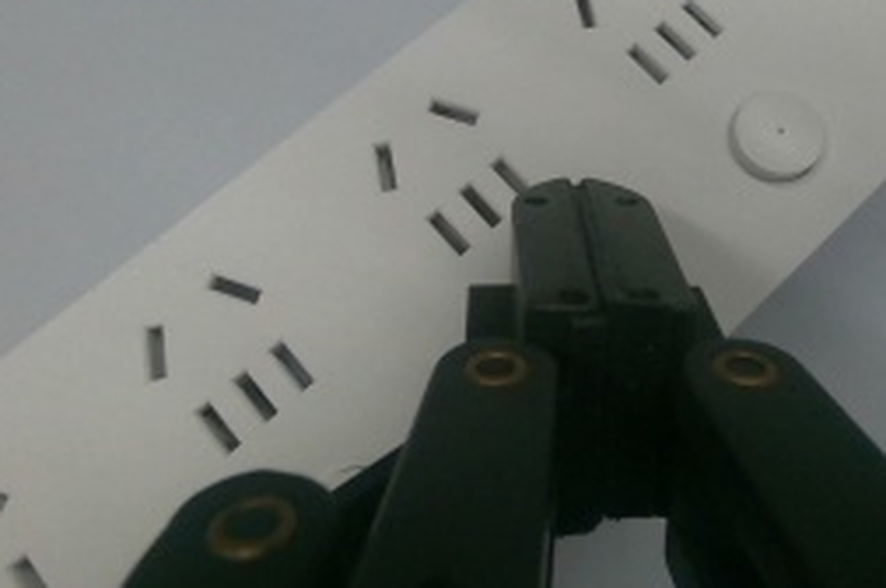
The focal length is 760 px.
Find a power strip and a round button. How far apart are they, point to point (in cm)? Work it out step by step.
Power strip: at (330, 253), depth ≈ 11.1 cm
Round button: at (775, 138), depth ≈ 11.6 cm
Difference across the image ≈ 6.9 cm
Depth difference = 11.6 − 11.1 = 0.5 cm
Distance = √(difference across the image² + depth difference²) = √(6.9² + 0.5²) = 6.9 cm
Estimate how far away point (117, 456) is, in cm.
10.3
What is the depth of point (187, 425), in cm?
10.4
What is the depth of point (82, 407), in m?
0.10
